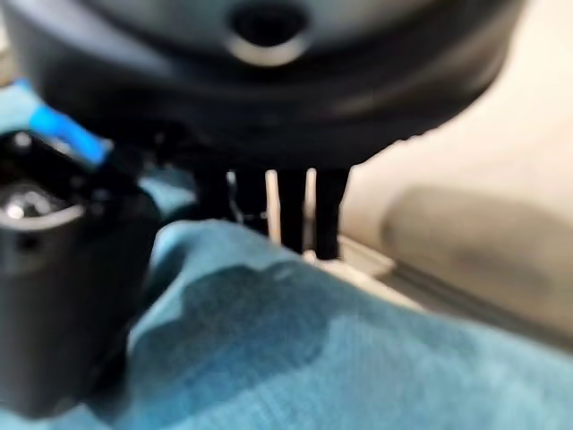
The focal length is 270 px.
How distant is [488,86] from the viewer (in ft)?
0.181

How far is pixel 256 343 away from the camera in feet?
0.236

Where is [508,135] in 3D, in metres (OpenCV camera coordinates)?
(0.110, -0.044, 0.133)

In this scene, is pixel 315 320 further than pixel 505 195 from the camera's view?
No

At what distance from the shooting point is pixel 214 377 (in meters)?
0.068

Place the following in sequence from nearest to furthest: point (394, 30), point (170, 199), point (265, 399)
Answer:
1. point (394, 30)
2. point (265, 399)
3. point (170, 199)

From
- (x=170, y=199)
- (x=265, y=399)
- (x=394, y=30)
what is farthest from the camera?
(x=170, y=199)

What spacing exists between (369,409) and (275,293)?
36 mm

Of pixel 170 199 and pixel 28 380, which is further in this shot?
pixel 170 199

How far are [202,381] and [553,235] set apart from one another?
16.0 cm

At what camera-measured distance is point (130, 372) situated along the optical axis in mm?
70

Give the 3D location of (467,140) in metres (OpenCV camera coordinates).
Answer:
(0.098, -0.045, 0.145)

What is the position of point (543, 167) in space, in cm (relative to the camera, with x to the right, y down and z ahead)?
(12.0, -2.7, 12.5)

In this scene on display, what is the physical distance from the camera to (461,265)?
0.499ft

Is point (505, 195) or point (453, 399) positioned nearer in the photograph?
point (453, 399)

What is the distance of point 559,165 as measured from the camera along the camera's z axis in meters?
0.121

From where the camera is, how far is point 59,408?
65mm

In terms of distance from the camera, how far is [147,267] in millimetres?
68

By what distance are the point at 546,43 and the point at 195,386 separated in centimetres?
19.6

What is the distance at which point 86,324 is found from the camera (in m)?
0.059

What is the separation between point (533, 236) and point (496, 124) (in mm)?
58

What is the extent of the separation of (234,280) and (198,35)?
63 mm
